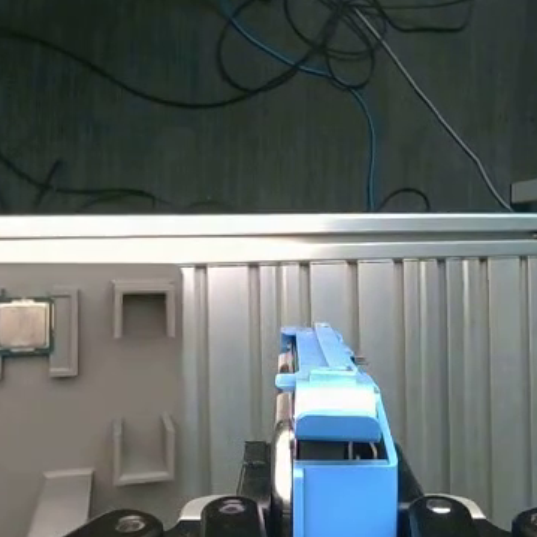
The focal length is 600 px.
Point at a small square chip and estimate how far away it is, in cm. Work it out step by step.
Position in the image: (23, 320)
Opposite edges: (23, 299), (23, 353)
Size in pixels = 353 − 299 = 54 px
Physical size ≈ 3.5 cm
Distance from the camera = focal length × physical size / size in pixels = 600 × 3.5 / 54 = 38.9 cm
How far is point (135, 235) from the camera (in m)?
0.419
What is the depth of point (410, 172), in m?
1.336
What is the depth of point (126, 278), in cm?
40.6
